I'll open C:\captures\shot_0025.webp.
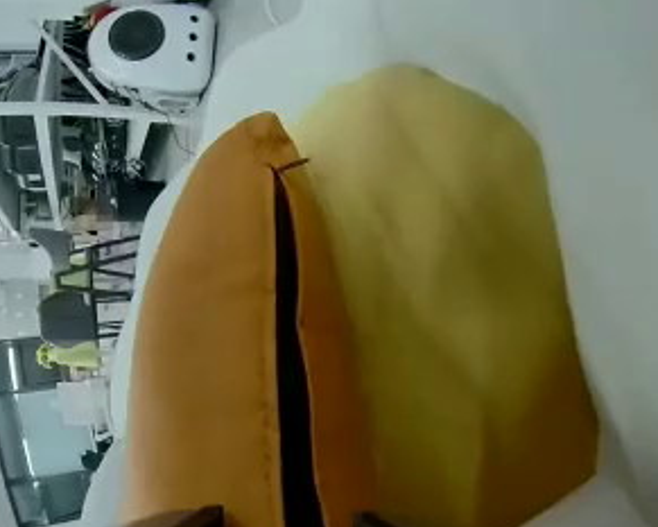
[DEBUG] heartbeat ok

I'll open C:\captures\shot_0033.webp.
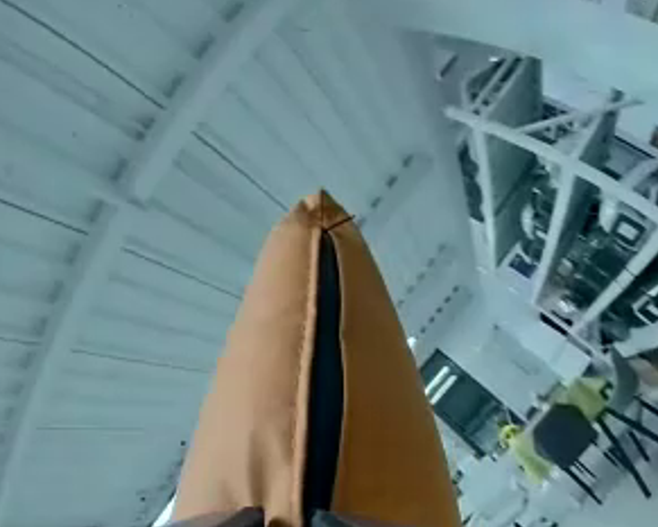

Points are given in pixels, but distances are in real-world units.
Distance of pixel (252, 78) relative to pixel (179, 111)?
around 1.7ft

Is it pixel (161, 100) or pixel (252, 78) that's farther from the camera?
pixel (252, 78)

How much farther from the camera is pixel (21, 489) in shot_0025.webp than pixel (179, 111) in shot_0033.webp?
7.0ft

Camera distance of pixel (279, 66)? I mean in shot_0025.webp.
around 1.0ft

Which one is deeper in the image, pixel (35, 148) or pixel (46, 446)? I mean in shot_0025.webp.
pixel (46, 446)

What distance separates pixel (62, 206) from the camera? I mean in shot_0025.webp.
around 6.5ft

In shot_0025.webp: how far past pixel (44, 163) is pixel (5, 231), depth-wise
around 2.1ft

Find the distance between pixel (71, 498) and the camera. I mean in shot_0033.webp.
around 6.7ft

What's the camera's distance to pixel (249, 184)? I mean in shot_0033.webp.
around 6.7ft

